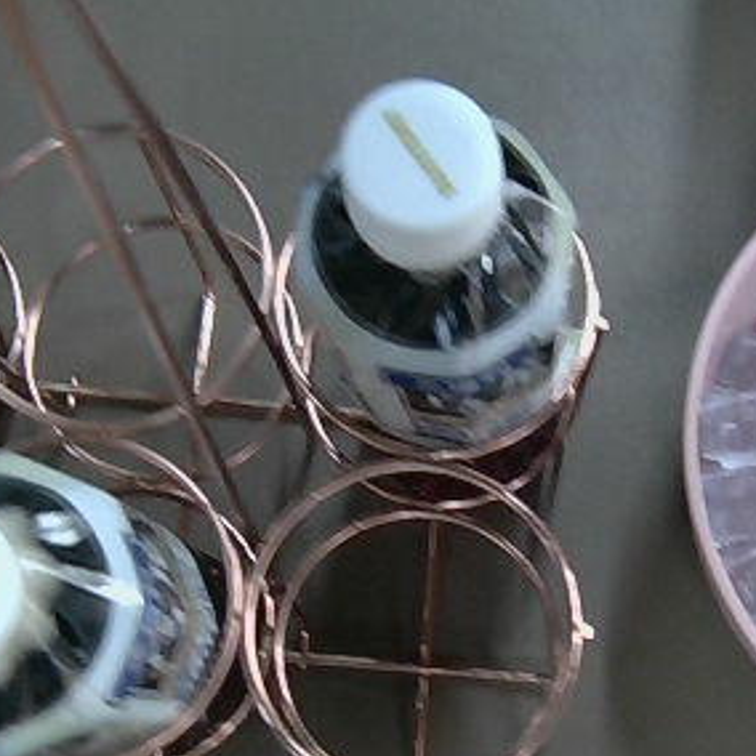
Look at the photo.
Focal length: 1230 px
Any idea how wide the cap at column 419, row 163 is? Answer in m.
Around 0.030 metres
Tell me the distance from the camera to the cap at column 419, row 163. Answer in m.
Around 0.229 metres
